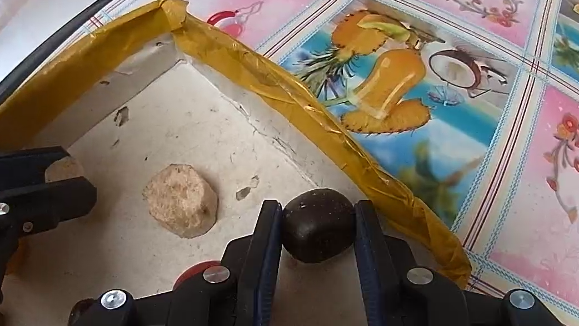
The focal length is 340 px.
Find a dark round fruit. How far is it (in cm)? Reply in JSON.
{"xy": [319, 223], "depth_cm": 11.0}
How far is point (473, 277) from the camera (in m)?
0.12
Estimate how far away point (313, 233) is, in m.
0.11
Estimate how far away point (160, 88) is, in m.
0.18
